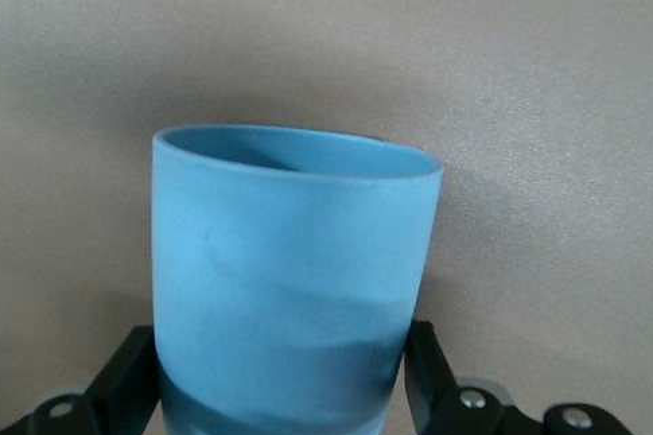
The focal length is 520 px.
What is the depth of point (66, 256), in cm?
19.2
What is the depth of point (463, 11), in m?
0.175
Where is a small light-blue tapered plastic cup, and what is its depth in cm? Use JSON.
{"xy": [291, 232], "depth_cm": 11.6}
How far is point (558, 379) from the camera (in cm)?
17.8
